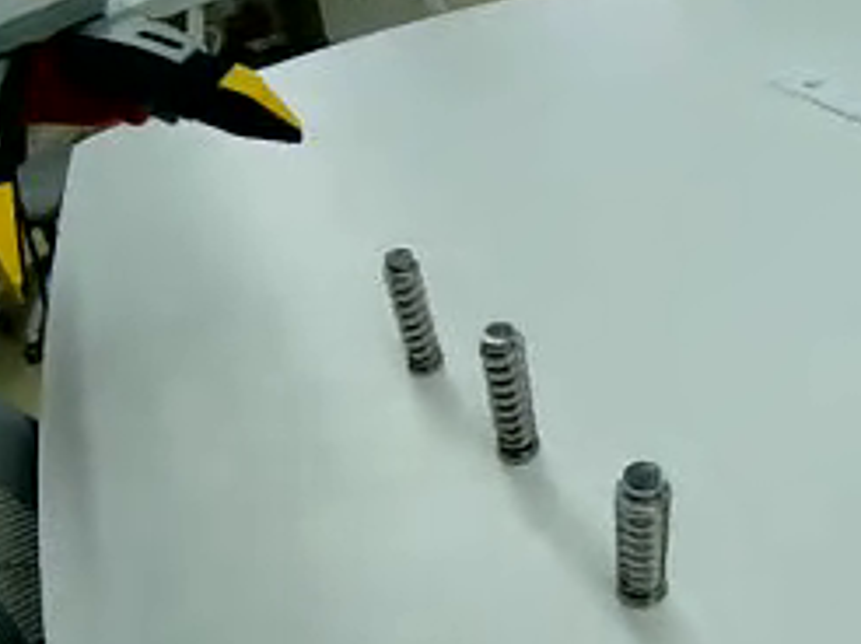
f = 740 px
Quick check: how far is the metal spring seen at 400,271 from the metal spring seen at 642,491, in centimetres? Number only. 15.3
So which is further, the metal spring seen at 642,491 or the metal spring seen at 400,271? metal spring seen at 400,271
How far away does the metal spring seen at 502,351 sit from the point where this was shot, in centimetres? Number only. 25.5
